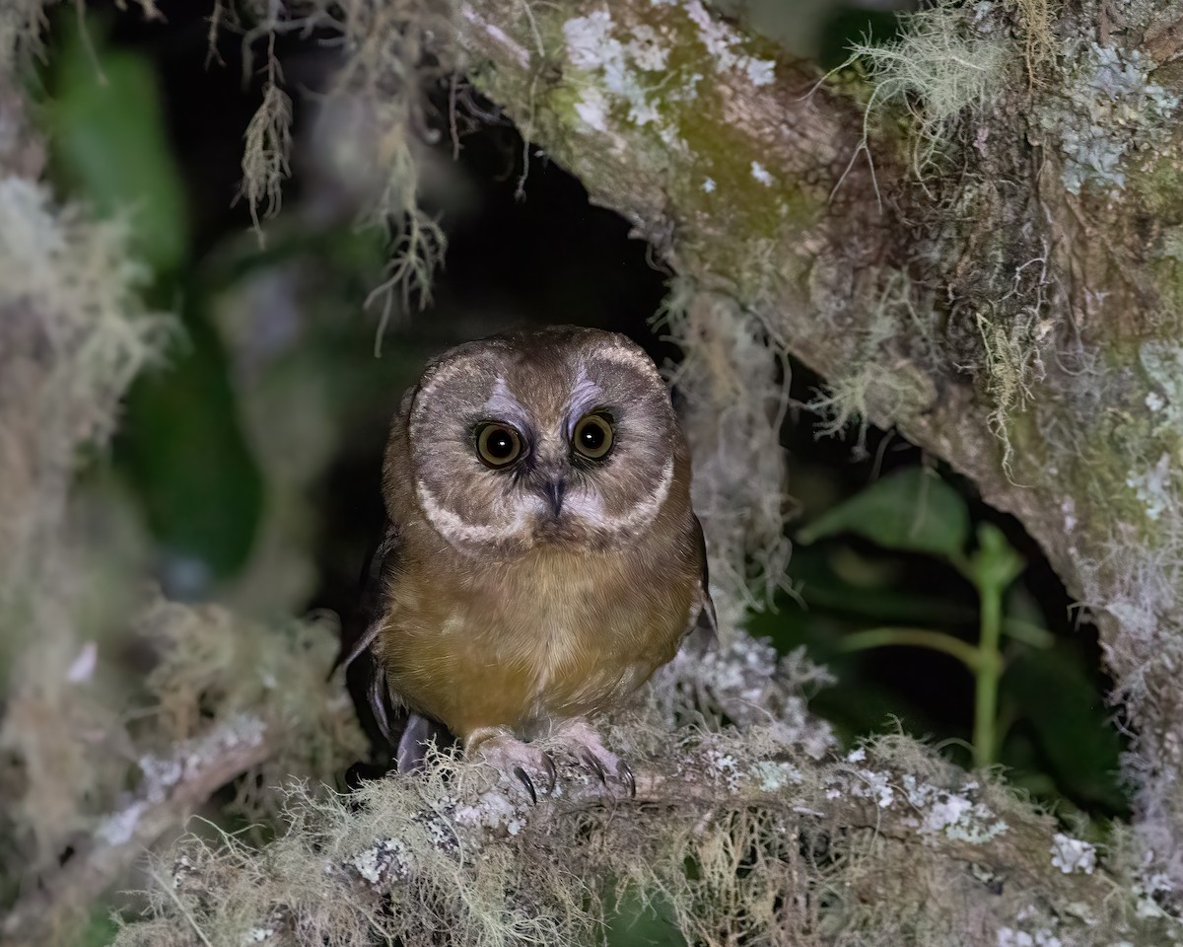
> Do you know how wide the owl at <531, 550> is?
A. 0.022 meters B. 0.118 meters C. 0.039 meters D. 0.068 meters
B
